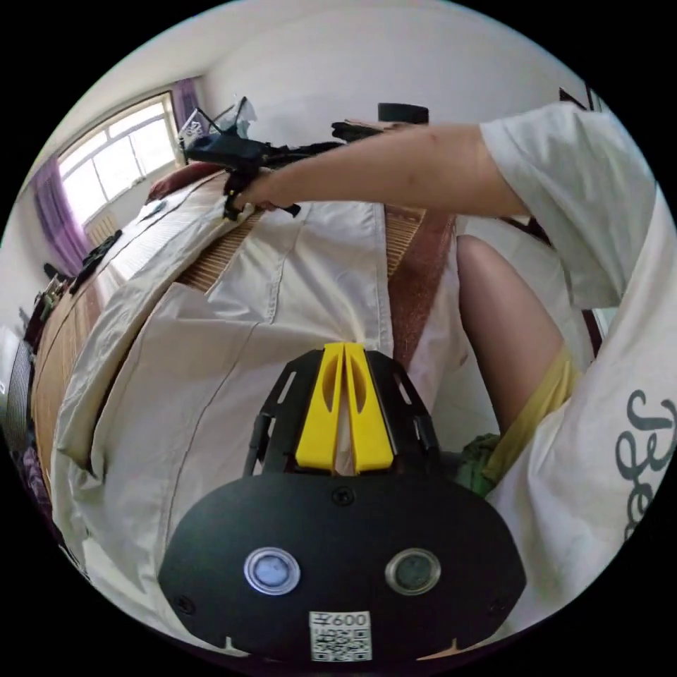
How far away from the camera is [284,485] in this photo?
0.05 meters

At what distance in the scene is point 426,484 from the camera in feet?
0.16

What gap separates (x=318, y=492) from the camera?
47 millimetres

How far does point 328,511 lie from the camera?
42mm

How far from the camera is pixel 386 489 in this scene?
0.154 feet

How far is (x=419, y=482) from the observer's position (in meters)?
0.05
